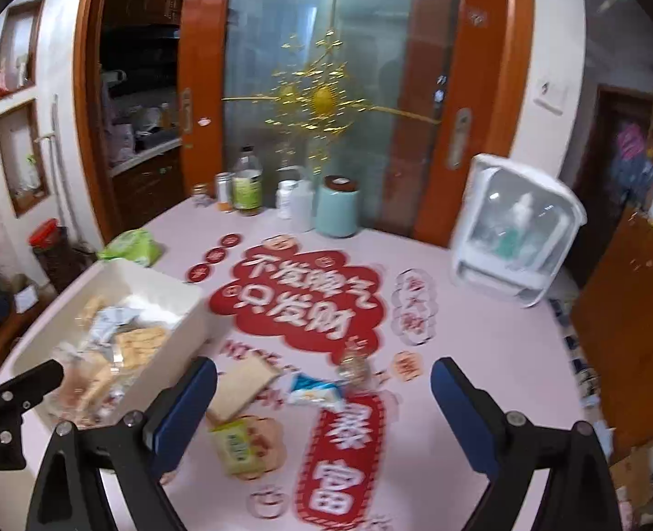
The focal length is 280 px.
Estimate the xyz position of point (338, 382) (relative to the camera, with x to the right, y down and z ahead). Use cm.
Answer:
(1.7, 16.2, 36.6)

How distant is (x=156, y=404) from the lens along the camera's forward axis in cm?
7.2

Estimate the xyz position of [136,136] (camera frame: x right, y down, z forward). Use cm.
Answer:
(-113.1, -79.2, 126.6)

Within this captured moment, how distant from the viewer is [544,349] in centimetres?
44.9

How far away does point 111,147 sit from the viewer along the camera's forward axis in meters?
1.04

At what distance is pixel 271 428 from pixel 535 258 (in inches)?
23.53

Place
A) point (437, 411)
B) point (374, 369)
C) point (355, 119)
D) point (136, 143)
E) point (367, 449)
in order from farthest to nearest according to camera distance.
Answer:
point (136, 143) > point (355, 119) > point (374, 369) > point (437, 411) > point (367, 449)

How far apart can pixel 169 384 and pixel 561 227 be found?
29.84 inches

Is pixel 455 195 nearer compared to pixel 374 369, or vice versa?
pixel 374 369

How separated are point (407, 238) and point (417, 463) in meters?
0.57

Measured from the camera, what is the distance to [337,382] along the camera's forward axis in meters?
0.36

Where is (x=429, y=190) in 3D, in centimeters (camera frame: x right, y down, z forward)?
(26.9, -19.8, 67.7)

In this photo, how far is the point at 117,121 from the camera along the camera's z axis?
44.31 inches

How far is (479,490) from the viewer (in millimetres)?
243

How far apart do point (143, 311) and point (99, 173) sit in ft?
3.44

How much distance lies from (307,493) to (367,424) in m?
0.13

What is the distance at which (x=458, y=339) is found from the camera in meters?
0.47

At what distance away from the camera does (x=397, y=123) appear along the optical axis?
624 millimetres

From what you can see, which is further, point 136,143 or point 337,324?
point 136,143

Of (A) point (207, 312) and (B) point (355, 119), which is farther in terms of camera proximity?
(B) point (355, 119)

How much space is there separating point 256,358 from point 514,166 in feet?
1.93

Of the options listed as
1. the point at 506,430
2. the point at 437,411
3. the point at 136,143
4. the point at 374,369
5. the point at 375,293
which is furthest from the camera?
the point at 136,143

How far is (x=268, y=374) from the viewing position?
1.214 ft
